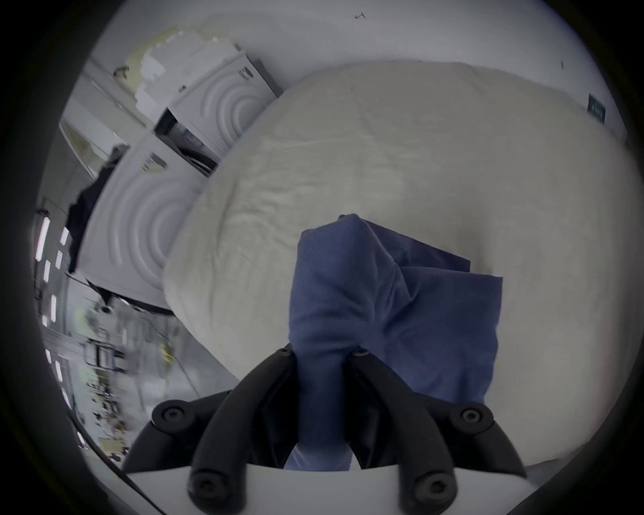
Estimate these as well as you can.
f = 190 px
Does the camera see the spot at [415, 227] from a shorter distance than the spot at [204, 332]? (yes/no)
Answer: Yes
depth from camera for the spot at [405, 152]
Give it in centimetres.
Answer: Approximately 26.2 centimetres
Can you tell me which is farther away, the spot at [373, 198] or the spot at [205, 271]?
Answer: The spot at [205, 271]
Less than 70 centimetres between the lens and the spot at [227, 231]? (yes/no)
Answer: Yes
Camera-to-spot at [424, 151] range? Give it in centimetres.
Answer: Approximately 24.7 centimetres
how far is the spot at [205, 271] from the spot at [424, 151] in real life
Give it in centimetres.
Answer: Approximately 49.0 centimetres
